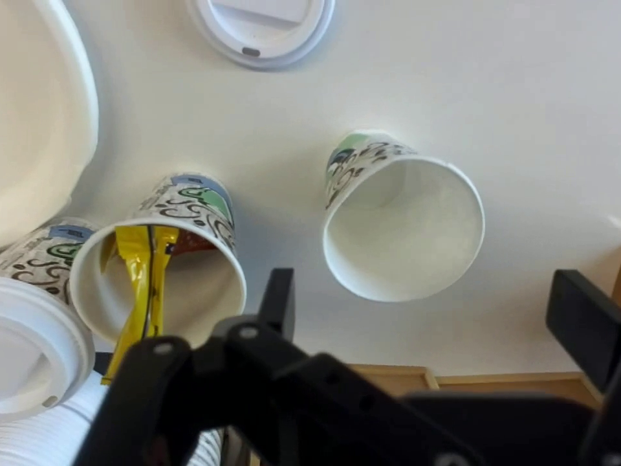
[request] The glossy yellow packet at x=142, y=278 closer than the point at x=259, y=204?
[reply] yes
